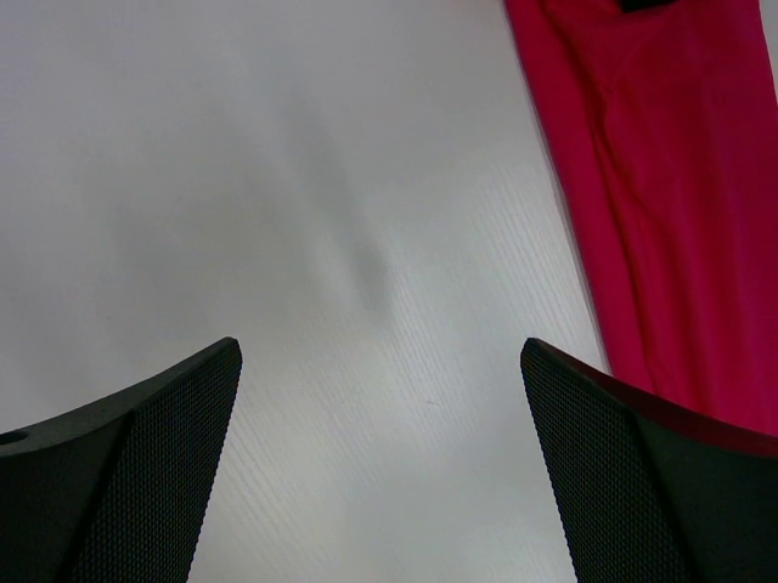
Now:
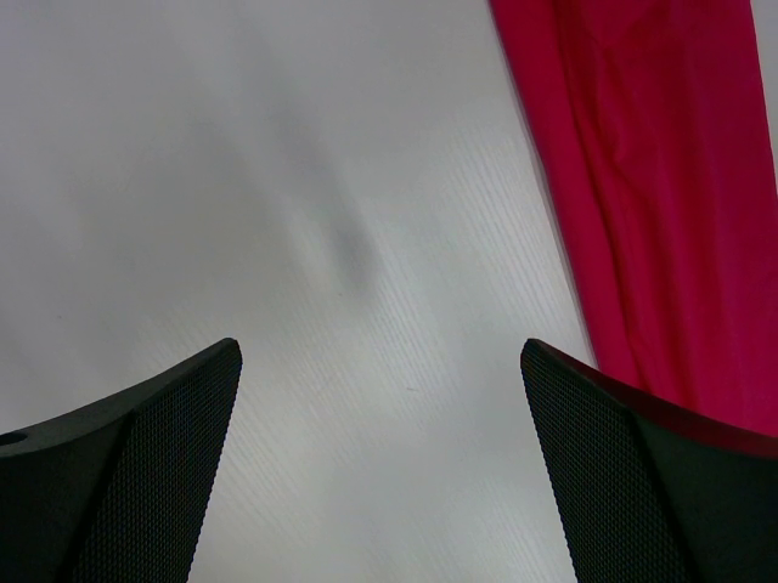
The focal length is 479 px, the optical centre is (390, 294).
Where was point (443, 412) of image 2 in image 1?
[461, 426]
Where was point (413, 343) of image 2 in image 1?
[434, 357]
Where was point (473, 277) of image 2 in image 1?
[494, 296]
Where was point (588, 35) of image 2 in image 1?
[608, 72]
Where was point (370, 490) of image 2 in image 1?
[387, 500]
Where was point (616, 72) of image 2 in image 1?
[635, 106]
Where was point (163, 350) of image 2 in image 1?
hidden
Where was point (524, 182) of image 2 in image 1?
[545, 207]
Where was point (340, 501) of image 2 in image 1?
[358, 509]
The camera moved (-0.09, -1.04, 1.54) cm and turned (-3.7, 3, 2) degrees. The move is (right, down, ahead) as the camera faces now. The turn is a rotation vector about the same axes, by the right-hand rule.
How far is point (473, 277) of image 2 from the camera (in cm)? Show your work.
Match in image 1: (494, 296)
Lens distortion: small
Without the rotation = (494, 296) rotated by (3.7, -3, -2) degrees = (468, 262)
Parallax in y = 262 - 277 = -15 px
Pixels from centre = 262 - 294 = -32 px
Depth = (focal length · move down - pixels from centre · move ahead) / parallax = (479 · (-1.04) - (-32) · 1.54) / (-15) = (-498.16 - (-49.28)) / (-15) = -448.88 / (-15) = 29.9 cm
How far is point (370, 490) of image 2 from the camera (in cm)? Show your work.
Match in image 1: (387, 500)
Lens distortion: small
Without the rotation = (387, 500) rotated by (3.7, -3, -2) degrees = (369, 465)
Parallax in y = 465 - 490 = -25 px
Pixels from centre = 465 - 294 = 171 px
Depth = (focal length · move down - pixels from centre · move ahead) / parallax = (479 · (-1.04) - 171 · 1.54) / (-25) = (-498.16 - 263.34) / (-25) = -761.5 / (-25) = 30.5 cm
